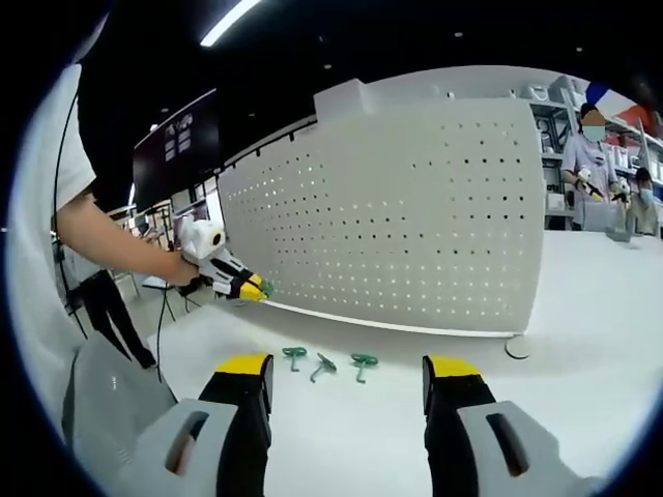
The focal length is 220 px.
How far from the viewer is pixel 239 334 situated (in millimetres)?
440

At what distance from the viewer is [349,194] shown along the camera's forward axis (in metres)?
0.350

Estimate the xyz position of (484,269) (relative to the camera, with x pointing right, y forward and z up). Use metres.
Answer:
(0.209, 0.278, -0.022)

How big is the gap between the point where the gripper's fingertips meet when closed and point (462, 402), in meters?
0.078

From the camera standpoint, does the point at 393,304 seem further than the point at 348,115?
No

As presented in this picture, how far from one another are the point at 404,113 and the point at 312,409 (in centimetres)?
43.5

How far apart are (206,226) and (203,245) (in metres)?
0.034

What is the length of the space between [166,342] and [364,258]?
1.843 ft

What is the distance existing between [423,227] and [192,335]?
58.3 cm

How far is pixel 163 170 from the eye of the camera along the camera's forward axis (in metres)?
0.633

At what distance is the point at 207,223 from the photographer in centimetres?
32.3

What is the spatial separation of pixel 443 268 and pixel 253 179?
17.02 inches

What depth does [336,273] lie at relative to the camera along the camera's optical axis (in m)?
0.419

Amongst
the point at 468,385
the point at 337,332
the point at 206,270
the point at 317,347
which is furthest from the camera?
the point at 337,332

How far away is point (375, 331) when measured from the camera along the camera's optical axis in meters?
0.396

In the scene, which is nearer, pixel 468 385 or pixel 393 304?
pixel 468 385

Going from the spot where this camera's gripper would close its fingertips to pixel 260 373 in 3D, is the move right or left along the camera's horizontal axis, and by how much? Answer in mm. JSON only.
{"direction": "left", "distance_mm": 48}

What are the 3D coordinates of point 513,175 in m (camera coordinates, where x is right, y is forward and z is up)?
(0.229, 0.215, 0.107)

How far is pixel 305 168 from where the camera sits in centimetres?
37.4

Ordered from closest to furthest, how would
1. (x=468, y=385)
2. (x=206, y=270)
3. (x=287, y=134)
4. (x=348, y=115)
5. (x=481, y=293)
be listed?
(x=468, y=385), (x=481, y=293), (x=206, y=270), (x=348, y=115), (x=287, y=134)

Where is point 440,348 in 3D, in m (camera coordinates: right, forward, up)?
(0.161, 0.313, -0.154)

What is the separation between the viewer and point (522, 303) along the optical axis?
0.839 ft

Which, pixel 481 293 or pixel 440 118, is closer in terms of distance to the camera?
pixel 440 118

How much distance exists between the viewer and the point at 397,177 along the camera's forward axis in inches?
11.90

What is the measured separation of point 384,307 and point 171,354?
507 mm

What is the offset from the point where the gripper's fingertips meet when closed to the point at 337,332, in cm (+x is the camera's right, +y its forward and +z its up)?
(-2.3, 28.5, -9.8)

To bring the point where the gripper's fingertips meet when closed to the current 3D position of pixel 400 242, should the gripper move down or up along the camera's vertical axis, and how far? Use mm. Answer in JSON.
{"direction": "up", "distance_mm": 74}
